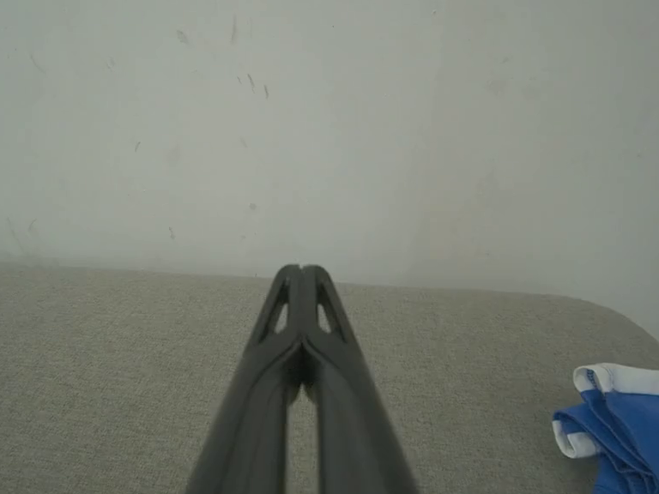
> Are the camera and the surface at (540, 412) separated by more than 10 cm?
Yes.
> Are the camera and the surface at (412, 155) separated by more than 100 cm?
No.
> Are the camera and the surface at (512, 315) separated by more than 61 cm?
No.
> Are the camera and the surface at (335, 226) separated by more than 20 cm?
Yes.
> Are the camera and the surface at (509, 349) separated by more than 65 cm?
No.
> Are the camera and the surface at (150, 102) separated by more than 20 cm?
Yes.
